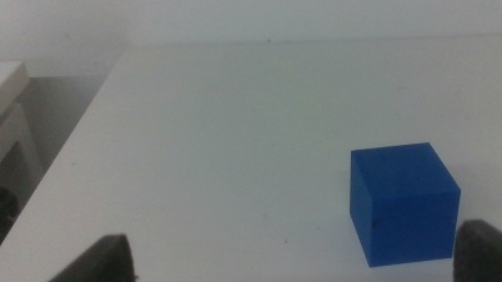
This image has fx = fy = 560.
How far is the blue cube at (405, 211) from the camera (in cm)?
33.0
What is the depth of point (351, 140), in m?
0.456
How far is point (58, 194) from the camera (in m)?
0.415
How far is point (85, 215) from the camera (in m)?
0.393
